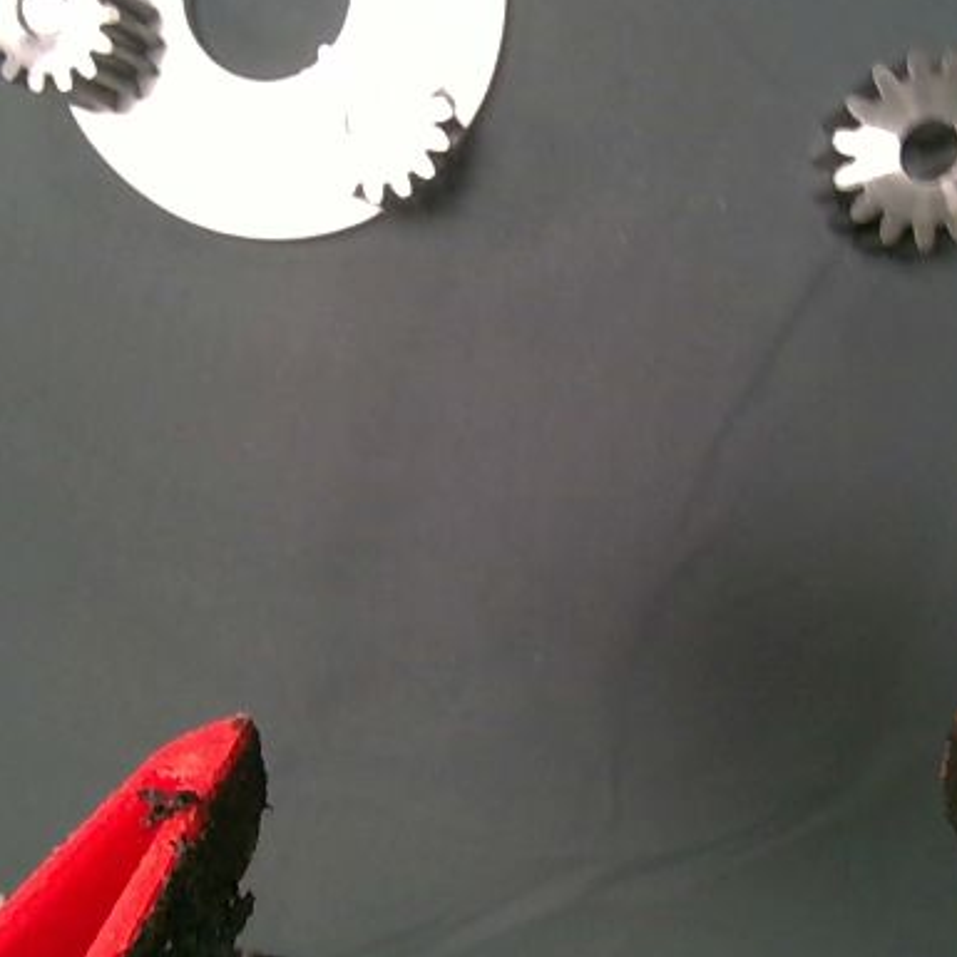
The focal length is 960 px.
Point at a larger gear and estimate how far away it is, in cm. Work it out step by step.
Location: (925, 150)
Edge pixels: (930, 60), (930, 249)
Span in pixels = 249 - 60 = 189 px
Actual span: about 4.8 cm
Depth = focal length * actual span / span in pixels = 960 * 4.8 / 189 = 24.4 cm
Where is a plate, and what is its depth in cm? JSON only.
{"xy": [294, 155], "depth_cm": 27.8}
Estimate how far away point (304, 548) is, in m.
0.30
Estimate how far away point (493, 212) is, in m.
0.28
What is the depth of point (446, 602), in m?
0.30
